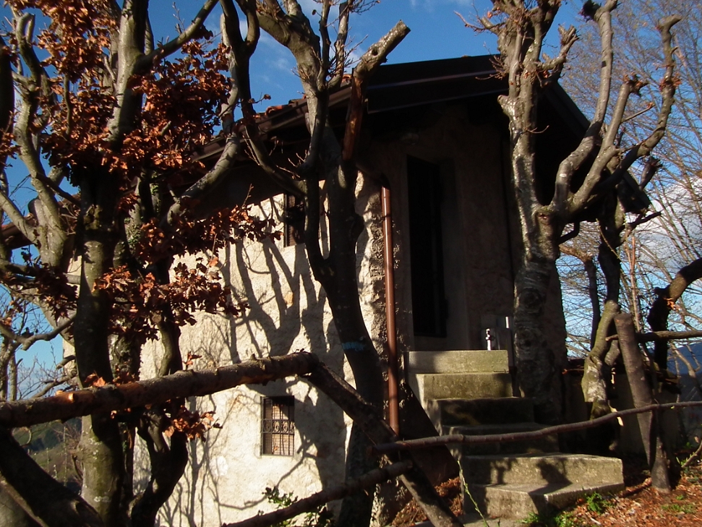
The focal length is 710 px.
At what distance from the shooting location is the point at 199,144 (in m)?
5.73

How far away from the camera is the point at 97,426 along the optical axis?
16.5 feet

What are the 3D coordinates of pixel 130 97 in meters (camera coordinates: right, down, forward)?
(-1.68, -1.27, 5.40)

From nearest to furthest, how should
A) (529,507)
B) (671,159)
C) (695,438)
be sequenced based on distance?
(529,507), (695,438), (671,159)

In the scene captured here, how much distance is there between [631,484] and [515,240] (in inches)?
151

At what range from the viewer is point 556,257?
7081mm

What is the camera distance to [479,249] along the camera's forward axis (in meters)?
8.29

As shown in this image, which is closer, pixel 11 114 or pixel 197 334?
pixel 11 114

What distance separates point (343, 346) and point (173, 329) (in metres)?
1.41

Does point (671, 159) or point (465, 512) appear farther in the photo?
point (671, 159)

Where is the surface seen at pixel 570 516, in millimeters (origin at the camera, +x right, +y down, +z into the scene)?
(1460, 1681, 4767)

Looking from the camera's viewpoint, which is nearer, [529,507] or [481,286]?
[529,507]

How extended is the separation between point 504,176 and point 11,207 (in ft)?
18.5

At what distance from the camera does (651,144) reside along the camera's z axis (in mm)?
7532

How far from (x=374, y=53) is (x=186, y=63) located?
151 centimetres

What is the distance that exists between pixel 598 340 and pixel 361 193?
2.77 m

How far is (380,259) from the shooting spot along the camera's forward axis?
6938mm

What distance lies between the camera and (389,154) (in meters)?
7.47

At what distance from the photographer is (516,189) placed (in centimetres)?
730

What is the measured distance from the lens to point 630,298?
653 inches

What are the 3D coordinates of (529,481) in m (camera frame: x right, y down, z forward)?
(1.37, 1.66, 5.48)

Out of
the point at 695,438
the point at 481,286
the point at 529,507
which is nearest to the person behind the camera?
the point at 529,507

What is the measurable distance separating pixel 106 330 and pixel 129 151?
1.29 metres
